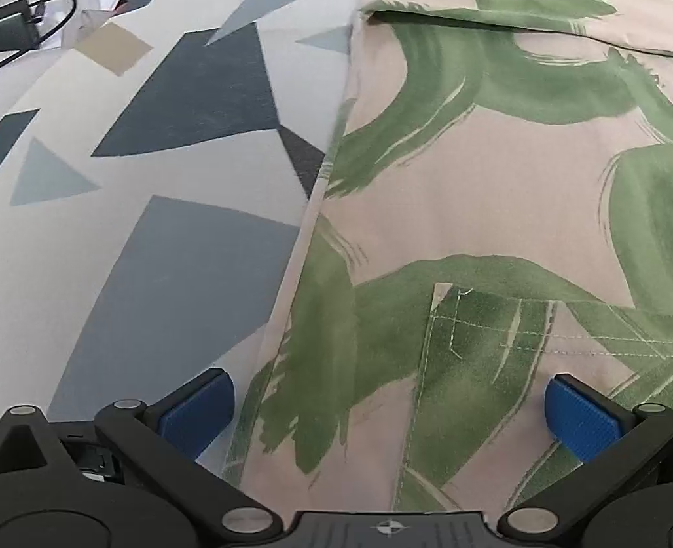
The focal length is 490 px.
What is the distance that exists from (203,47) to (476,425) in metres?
0.281

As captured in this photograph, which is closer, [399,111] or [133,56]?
[399,111]

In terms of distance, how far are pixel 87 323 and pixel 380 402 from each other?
12.1cm

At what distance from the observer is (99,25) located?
13.06 inches

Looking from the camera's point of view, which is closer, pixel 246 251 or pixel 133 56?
pixel 246 251

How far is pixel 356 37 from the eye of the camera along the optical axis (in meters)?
0.267

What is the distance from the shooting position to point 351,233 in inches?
7.37

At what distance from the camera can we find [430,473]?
135 millimetres

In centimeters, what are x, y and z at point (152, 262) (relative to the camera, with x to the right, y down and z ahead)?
(-7.7, -0.4, 19.5)

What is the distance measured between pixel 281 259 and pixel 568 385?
11.2 centimetres

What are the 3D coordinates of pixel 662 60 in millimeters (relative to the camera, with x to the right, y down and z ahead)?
(197, -132, 231)

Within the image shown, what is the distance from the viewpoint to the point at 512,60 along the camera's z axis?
0.236 metres

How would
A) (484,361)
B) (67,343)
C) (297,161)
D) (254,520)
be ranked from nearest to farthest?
(254,520), (484,361), (67,343), (297,161)

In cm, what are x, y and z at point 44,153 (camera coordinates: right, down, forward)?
(-16.7, -6.6, 23.6)

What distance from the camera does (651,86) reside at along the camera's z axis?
0.714ft

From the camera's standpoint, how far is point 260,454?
14.6 cm

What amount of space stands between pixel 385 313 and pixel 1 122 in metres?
0.266

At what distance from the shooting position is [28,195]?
0.219m

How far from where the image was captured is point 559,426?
0.414 feet

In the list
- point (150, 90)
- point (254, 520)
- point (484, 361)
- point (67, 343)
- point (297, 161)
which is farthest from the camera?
point (150, 90)

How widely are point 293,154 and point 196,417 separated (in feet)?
0.445

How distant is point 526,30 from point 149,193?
23.1 centimetres

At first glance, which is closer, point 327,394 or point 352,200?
point 327,394
